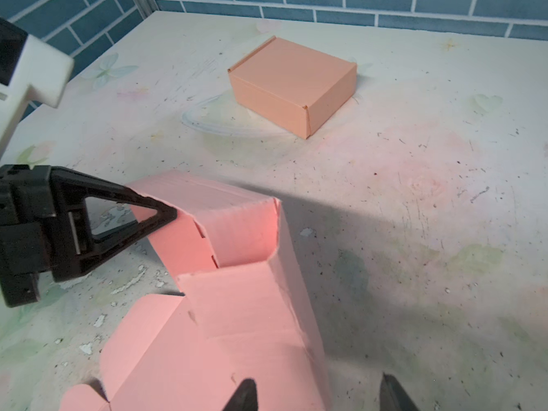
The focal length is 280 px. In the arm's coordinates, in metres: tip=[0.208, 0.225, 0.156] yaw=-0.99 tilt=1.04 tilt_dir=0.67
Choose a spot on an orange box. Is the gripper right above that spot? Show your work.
Orange box: pixel (292, 83)
Spot straight below the gripper: (339, 409)
Error right in the image ≈ -0.039 m
Error up in the image ≈ 0.345 m
Image right, in the arm's axes = (cos(yaw), sin(yaw)) = (cos(-0.99), sin(-0.99)) = (0.549, -0.836)
Image up, in the arm's axes = (-sin(yaw), cos(yaw)) = (0.836, 0.549)
Move = error right × image right + error up × image up = -0.039 × (0.549, -0.836) + 0.345 × (0.836, 0.549) = (0.267, 0.222) m
Target = tip + move = (0.208, 0.225) + (0.267, 0.222) = (0.475, 0.447) m
Length of the move = √(0.267² + 0.222²) = 0.347 m
Lined up (within 0.02 m)? 0.347 ≥ 0.02, so no
